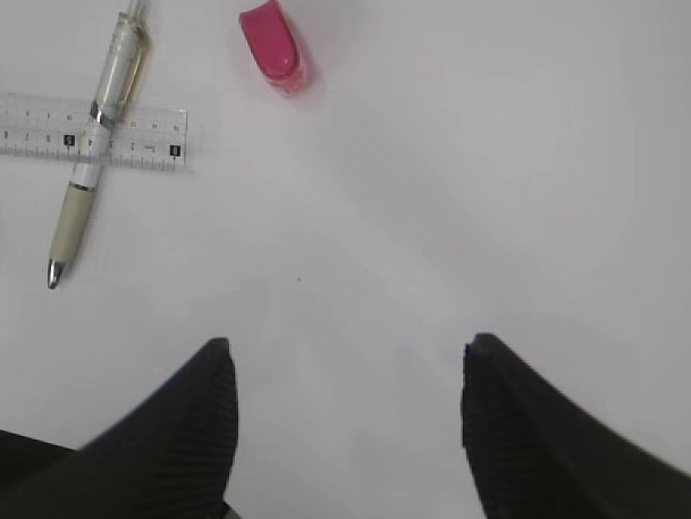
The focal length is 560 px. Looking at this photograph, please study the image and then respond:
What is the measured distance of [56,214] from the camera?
0.926 feet

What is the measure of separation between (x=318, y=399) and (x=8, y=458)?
17.1 cm

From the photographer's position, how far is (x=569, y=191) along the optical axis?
276 millimetres

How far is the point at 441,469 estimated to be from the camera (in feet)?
0.993

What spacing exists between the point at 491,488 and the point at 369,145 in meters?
0.197

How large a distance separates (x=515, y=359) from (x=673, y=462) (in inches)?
10.10

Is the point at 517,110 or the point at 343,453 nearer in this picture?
the point at 517,110

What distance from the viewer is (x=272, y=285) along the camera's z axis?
0.941 ft

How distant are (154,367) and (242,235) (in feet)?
0.275

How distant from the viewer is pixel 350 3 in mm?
262

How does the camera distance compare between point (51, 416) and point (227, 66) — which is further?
point (51, 416)

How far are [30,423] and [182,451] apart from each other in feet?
0.868

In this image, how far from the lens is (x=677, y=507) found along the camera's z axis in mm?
63

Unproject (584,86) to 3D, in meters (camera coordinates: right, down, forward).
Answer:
(0.116, -0.084, 0.267)

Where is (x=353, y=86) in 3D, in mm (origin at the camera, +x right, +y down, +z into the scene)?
(4, -84, 269)

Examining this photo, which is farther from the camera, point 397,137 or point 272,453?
point 272,453

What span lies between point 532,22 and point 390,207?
0.364 ft

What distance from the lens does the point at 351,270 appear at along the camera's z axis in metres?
0.285

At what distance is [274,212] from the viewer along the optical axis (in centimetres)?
28.0

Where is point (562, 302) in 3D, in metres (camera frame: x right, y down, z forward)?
(0.111, 0.022, 0.286)

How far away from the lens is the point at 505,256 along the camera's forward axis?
11.10 inches
